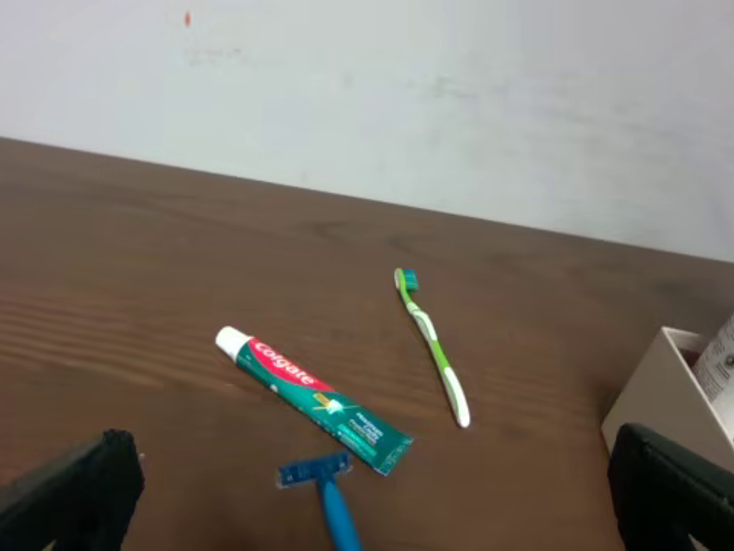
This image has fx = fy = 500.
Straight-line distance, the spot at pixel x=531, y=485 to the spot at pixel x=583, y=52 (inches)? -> 17.3 inches
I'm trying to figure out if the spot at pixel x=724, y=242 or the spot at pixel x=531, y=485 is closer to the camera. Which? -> the spot at pixel x=531, y=485
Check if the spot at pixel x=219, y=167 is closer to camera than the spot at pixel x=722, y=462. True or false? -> false
